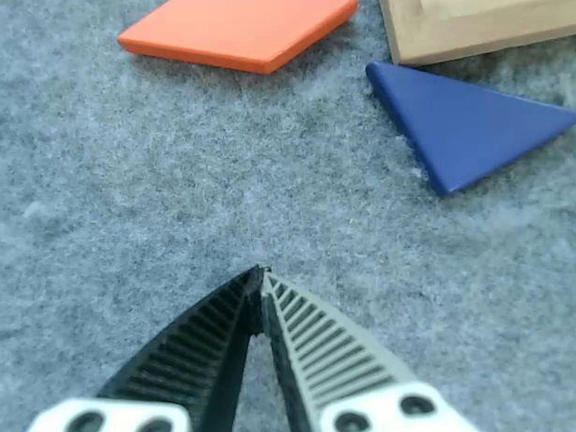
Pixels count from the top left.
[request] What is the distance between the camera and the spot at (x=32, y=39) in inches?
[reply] Roughly 5.5 inches.
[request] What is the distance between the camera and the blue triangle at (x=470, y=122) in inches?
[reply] Roughly 4.8 inches.
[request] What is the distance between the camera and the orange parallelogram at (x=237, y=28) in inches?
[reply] Roughly 5.0 inches.
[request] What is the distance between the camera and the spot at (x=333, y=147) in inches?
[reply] Roughly 5.2 inches.
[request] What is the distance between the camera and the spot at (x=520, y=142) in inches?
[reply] Roughly 4.7 inches.
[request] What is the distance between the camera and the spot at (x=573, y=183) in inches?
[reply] Roughly 5.0 inches.
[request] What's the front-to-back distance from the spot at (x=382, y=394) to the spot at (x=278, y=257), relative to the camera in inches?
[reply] Roughly 2.2 inches.
